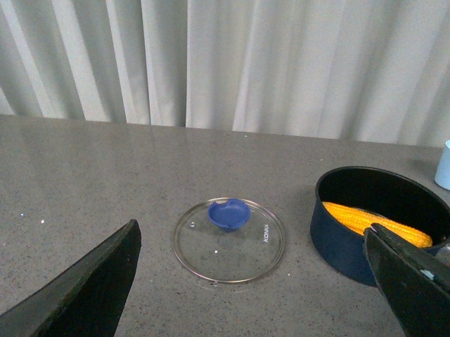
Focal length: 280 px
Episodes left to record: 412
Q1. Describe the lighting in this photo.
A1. The scene is lit by soft, fairly even light.

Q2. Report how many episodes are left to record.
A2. 412 episodes

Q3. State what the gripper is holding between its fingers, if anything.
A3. The gripper isn't holding anything between its fingers.

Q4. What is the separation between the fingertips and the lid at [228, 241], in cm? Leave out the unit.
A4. 32.7

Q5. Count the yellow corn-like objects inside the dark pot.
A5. There is one yellow corn-like object in the pot.

